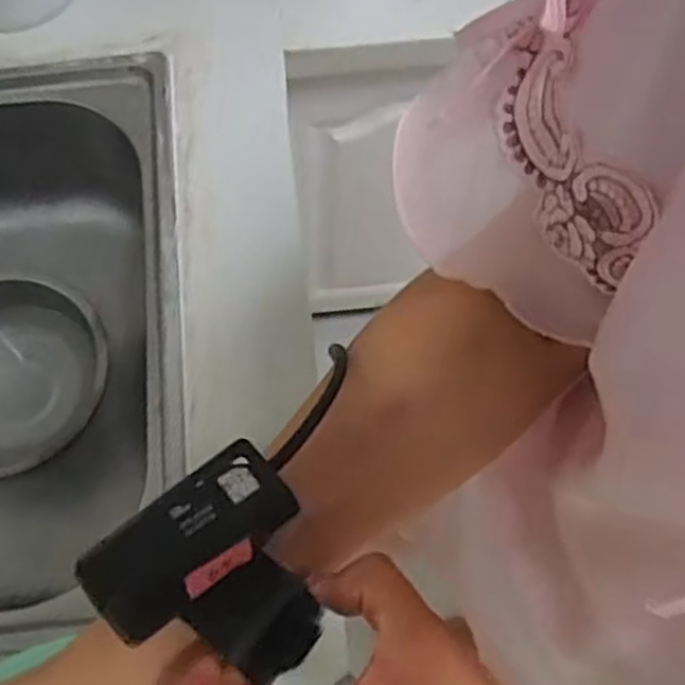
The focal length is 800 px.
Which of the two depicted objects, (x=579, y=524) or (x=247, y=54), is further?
(x=247, y=54)

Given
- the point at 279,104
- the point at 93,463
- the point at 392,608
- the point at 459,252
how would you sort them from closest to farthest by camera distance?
1. the point at 392,608
2. the point at 459,252
3. the point at 279,104
4. the point at 93,463

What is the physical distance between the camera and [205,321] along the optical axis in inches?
25.16

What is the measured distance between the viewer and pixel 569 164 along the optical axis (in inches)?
10.41

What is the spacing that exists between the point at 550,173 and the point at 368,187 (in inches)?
27.50

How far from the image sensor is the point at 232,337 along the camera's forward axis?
63.7 centimetres

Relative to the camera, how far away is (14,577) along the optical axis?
75.1cm

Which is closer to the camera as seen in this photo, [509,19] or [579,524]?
[509,19]

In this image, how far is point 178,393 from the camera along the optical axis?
0.64m

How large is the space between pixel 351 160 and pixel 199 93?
27.4 centimetres

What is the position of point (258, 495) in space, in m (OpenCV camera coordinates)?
(-0.028, 0.050, 0.262)

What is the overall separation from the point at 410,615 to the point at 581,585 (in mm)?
104

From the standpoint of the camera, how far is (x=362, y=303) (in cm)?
63.4

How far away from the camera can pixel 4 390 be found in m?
0.80

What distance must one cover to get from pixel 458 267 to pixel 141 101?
1.756 feet

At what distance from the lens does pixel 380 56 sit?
0.79 meters

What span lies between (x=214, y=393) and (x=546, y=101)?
415 mm

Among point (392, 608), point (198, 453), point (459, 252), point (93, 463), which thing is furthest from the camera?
point (93, 463)

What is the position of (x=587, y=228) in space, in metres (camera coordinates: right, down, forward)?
(0.081, -0.038, 0.267)

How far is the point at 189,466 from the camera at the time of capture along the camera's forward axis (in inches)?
24.54

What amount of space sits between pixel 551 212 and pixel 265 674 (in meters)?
0.19

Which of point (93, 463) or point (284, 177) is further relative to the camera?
point (93, 463)

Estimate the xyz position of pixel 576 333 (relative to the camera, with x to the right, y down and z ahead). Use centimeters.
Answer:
(9.3, -0.4, 32.1)
